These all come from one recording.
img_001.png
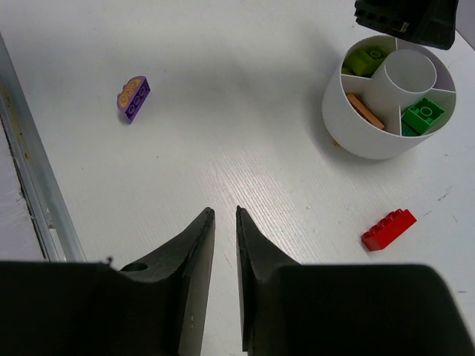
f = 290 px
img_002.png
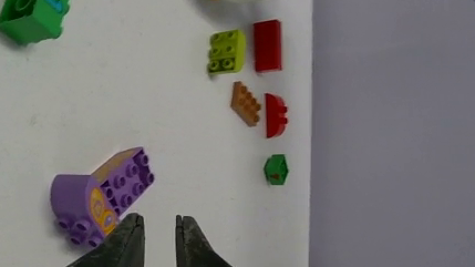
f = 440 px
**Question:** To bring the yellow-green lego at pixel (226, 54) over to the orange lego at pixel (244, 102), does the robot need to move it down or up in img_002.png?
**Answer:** down

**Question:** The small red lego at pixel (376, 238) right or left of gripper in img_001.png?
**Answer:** right

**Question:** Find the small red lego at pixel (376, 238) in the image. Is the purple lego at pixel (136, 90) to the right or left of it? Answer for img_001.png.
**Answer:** left

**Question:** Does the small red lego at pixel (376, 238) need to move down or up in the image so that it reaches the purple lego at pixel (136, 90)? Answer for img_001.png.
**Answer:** up

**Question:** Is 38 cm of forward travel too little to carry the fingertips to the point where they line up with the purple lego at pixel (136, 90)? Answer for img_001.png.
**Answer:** nope

